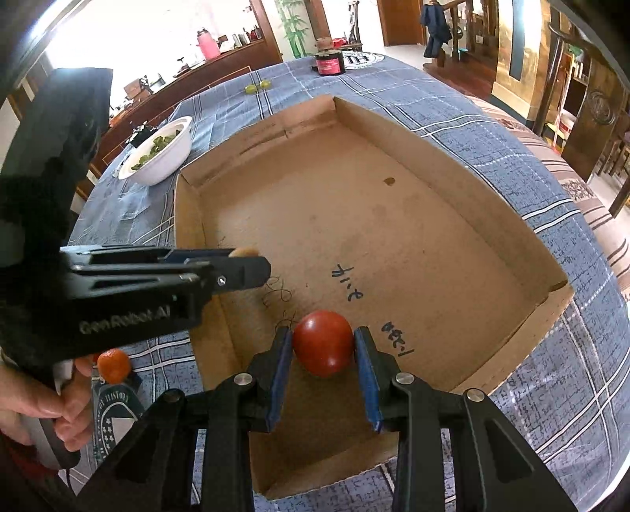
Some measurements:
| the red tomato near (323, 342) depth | 11 centimeters |
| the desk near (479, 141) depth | 19 centimeters |
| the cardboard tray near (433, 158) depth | 16 centimeters |
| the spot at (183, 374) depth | 15 centimeters |
